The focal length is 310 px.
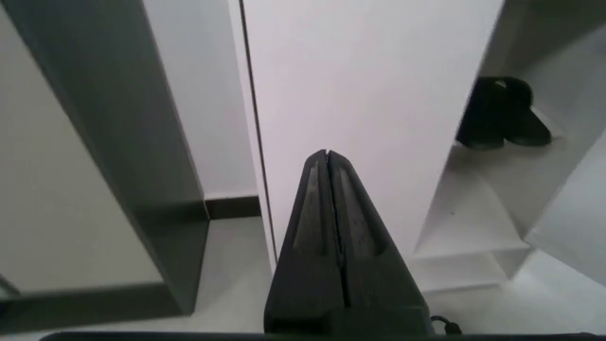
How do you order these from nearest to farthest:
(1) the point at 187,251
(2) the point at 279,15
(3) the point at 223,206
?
(2) the point at 279,15 → (1) the point at 187,251 → (3) the point at 223,206

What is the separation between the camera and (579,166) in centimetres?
51.4

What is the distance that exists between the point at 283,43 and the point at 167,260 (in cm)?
44.8

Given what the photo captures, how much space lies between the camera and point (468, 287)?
706 millimetres

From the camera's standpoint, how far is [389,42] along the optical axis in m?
0.355

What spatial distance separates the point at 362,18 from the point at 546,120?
1.480 ft

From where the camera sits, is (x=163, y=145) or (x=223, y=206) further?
(x=223, y=206)

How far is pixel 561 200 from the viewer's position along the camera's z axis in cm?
55.3

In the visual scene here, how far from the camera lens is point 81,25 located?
14.42 inches

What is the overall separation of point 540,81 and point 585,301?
527 mm

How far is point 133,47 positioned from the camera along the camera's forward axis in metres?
0.490

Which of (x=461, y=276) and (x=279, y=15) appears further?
(x=461, y=276)

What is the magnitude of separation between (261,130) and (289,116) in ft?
0.141

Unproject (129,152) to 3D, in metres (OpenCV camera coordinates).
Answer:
(-0.263, -0.035, 0.463)

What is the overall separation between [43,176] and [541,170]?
2.693ft

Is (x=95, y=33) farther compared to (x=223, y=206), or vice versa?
(x=223, y=206)

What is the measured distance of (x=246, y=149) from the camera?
2.454 feet

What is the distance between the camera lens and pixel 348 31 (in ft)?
1.131

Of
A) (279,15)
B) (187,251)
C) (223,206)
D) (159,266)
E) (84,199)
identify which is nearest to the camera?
(279,15)

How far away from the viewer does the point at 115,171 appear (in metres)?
0.423

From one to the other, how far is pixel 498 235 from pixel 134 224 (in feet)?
2.295

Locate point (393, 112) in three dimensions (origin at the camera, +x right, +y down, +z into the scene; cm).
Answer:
(12.2, -8.5, 41.9)

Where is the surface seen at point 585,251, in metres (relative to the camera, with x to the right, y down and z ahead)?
(0.513, 0.139, 0.558)
